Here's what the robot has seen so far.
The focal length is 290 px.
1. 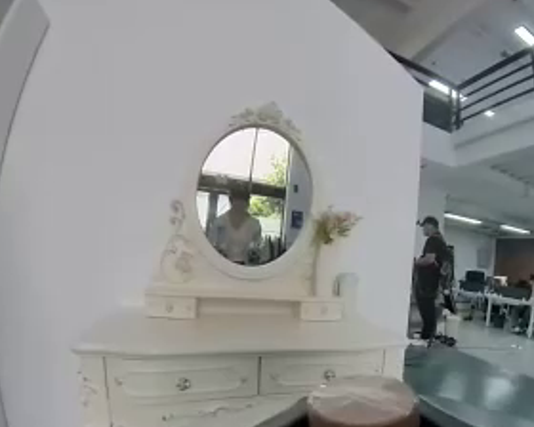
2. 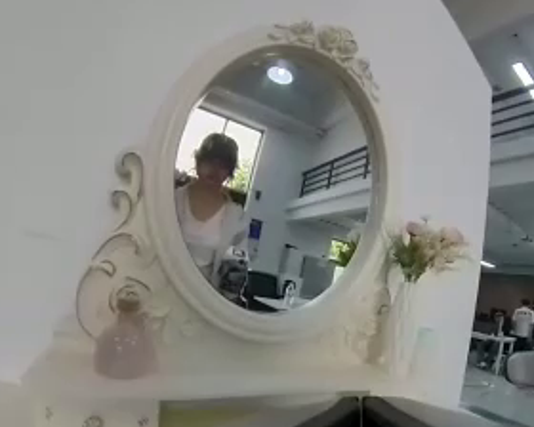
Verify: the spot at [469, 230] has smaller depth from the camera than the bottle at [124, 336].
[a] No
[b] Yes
a
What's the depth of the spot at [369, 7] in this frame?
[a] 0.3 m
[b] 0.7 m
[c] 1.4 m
b
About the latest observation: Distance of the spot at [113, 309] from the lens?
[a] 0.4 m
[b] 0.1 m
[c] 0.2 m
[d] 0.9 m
a
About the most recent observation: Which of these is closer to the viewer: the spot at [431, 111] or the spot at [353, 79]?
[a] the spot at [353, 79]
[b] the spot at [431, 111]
a
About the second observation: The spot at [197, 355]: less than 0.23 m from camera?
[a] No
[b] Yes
a
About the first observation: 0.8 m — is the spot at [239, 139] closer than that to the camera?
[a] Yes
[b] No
b
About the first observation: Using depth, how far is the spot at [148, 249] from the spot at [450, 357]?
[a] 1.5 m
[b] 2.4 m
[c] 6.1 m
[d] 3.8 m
d
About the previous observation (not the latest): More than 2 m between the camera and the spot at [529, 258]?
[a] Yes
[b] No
a
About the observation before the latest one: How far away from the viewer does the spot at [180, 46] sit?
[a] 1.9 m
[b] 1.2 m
b
